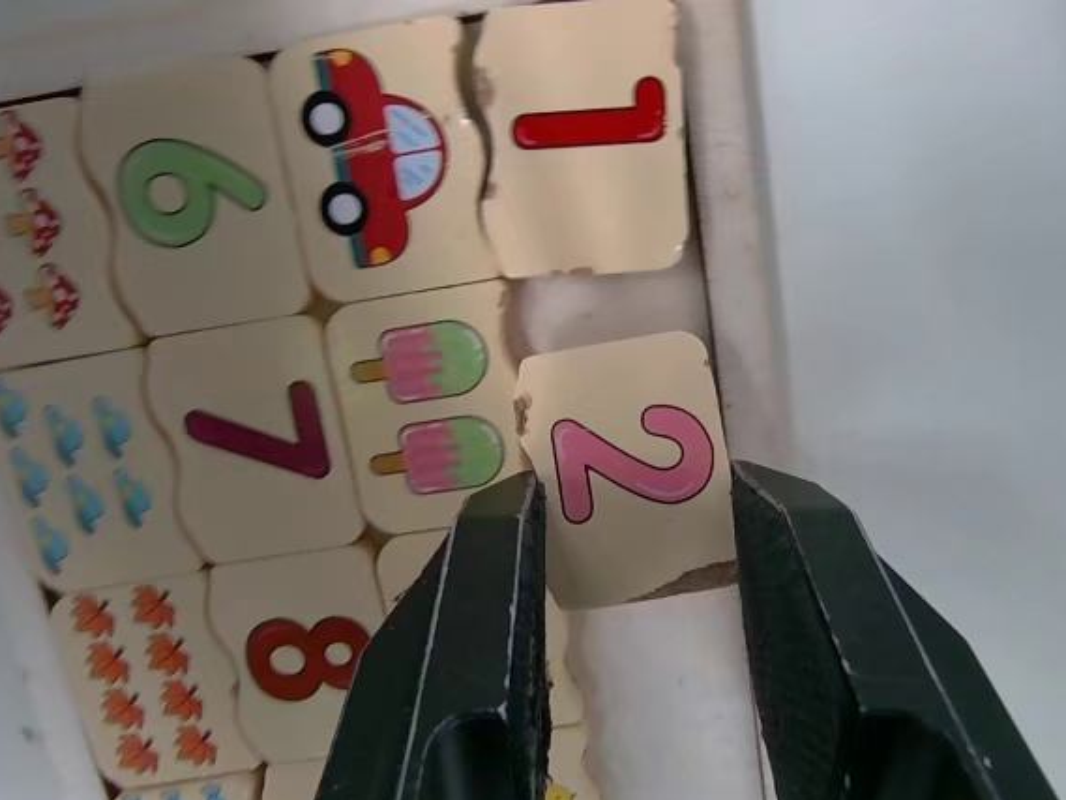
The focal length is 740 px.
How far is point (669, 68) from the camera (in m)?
0.099
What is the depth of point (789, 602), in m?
0.074
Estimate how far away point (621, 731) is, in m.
0.124
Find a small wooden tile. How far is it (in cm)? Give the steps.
Pixel: (244, 403)
Opposite edges: (227, 329), (276, 554)
Size in the image = √((276 - 227)² + (554 - 329)²) = 230 px
True size ≈ 3.5 cm
Distance from the camera = focal length × true size / size in the image = 740 × 3.5 / 230 = 11.3 cm
